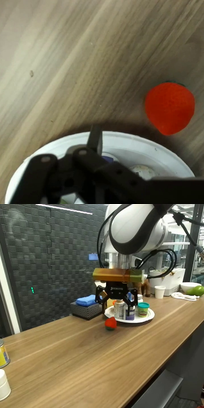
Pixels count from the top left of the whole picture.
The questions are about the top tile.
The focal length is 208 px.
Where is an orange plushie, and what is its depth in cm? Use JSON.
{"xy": [170, 108], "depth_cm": 17.2}
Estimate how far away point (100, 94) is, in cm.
20.5
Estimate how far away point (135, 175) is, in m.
0.091
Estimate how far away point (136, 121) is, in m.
0.217
